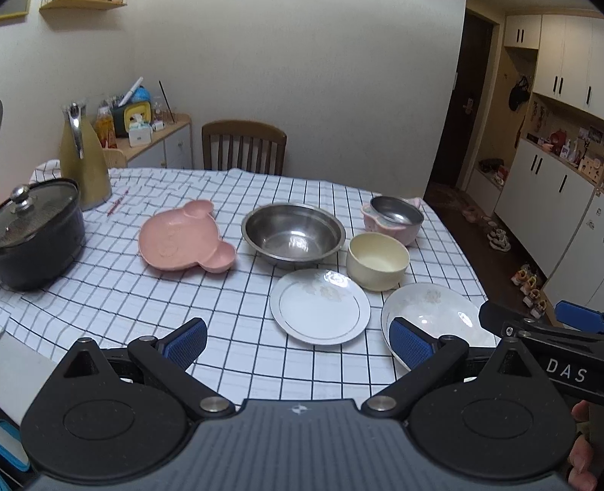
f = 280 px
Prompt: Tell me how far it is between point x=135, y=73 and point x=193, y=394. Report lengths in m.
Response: about 1.68 meters

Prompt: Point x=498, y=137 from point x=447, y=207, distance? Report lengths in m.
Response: about 1.11 meters

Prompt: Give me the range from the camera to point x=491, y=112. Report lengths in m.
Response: about 2.35 meters

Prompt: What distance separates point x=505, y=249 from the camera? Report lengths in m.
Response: about 2.09 meters

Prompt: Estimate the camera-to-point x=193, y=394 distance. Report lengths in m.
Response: about 0.06 meters

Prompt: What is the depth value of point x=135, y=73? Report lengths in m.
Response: about 1.13 meters

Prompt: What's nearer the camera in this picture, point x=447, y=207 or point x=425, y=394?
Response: point x=425, y=394

